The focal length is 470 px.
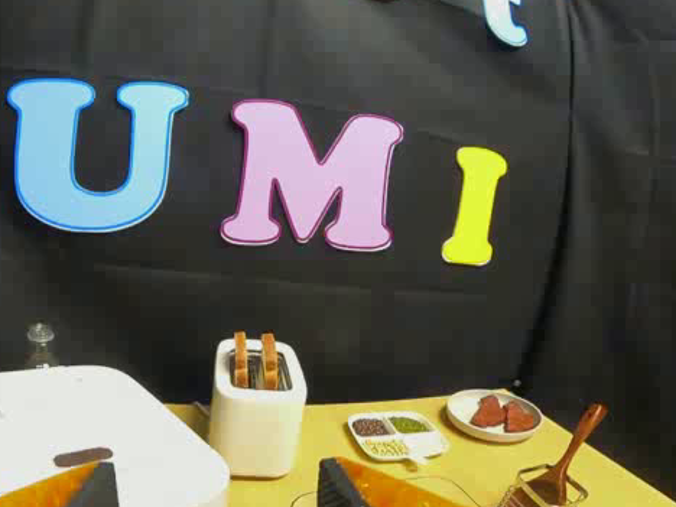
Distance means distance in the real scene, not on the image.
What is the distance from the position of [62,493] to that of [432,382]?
86.4 centimetres

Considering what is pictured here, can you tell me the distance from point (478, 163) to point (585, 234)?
1.175 ft

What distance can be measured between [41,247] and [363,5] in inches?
33.25

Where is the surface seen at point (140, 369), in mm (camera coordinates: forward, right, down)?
(726, -334, 232)

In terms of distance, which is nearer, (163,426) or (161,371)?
(163,426)

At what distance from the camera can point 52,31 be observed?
0.63 m

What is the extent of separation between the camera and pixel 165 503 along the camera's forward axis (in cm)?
27.6

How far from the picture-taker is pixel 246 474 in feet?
1.83

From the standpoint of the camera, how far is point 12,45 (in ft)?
1.98

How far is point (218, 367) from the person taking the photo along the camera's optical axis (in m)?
0.59

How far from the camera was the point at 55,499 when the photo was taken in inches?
3.95

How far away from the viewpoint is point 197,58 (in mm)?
743

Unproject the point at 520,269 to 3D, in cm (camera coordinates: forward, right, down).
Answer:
(96.2, 40.7, 3.7)

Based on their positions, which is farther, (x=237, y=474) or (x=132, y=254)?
(x=132, y=254)

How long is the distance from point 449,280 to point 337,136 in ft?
1.26

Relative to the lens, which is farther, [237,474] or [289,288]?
[289,288]

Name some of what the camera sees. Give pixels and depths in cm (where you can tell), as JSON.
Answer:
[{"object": "small divided dish", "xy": [397, 434], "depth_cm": 71.5}, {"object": "holder", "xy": [539, 506]}, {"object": "white rice cooker", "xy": [143, 503], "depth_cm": 26.9}, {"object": "white toaster", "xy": [257, 408], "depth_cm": 55.6}]

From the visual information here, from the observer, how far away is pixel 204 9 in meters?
0.74
